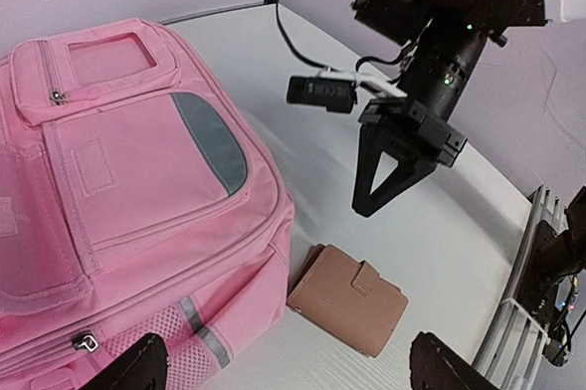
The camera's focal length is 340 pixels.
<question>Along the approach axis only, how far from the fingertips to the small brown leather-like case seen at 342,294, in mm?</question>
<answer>About 168 millimeters along the axis.</answer>
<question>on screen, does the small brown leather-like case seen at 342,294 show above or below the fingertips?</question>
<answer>In the shot, the small brown leather-like case seen at 342,294 is above the fingertips.</answer>
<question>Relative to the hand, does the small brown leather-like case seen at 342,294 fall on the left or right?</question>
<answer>The answer is right.</answer>
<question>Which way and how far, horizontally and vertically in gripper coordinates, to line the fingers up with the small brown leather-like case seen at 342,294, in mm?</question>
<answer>Move the gripper 46 millimeters right and 143 millimeters down.</answer>
